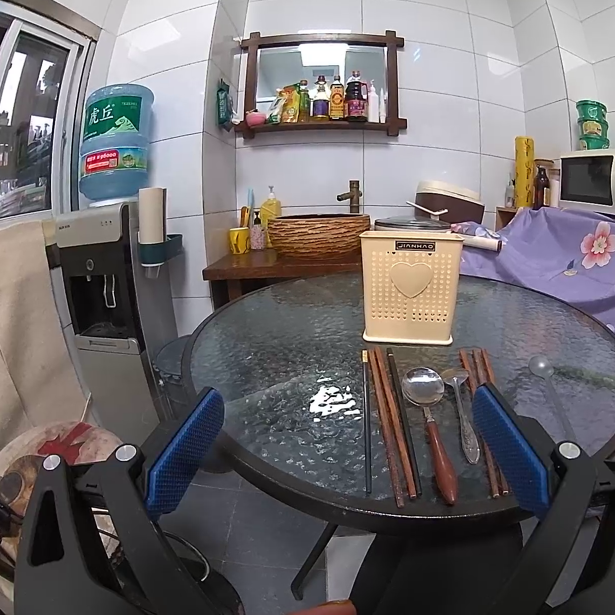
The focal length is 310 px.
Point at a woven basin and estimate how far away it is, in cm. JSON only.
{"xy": [334, 234], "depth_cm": 101.2}
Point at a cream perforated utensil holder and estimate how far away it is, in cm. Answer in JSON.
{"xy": [409, 269], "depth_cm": 41.4}
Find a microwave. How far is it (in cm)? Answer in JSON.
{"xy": [598, 180], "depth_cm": 80.4}
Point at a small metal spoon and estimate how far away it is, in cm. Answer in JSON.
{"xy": [454, 376], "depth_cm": 33.0}
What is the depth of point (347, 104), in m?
1.154
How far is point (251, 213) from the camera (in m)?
1.312
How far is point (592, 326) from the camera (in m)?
0.474
